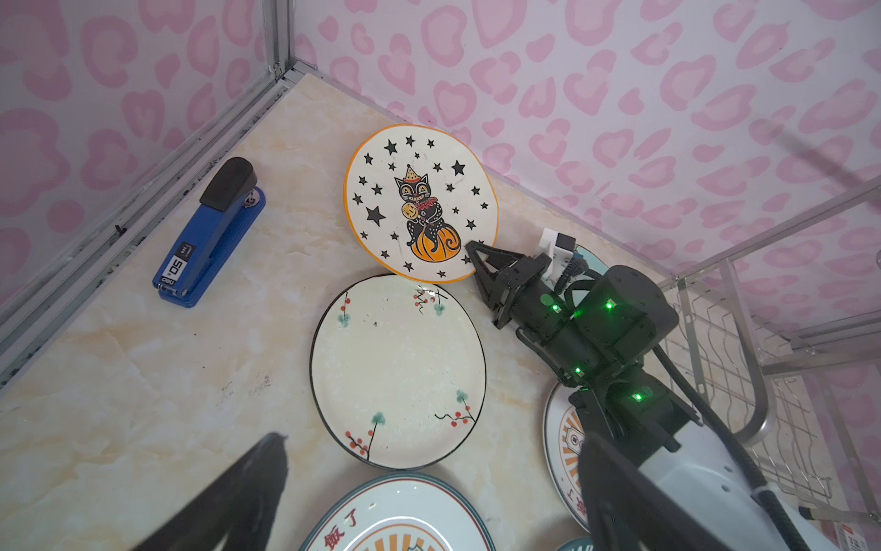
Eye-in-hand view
[request] To reach the blue stapler from the image centre, should the gripper move towards or away from the image's right edge?
[reply] Away from.
[request] If I push the blue stapler from its left side, will it move toward the centre or away from the centre of the photo?
[reply] Toward the centre.
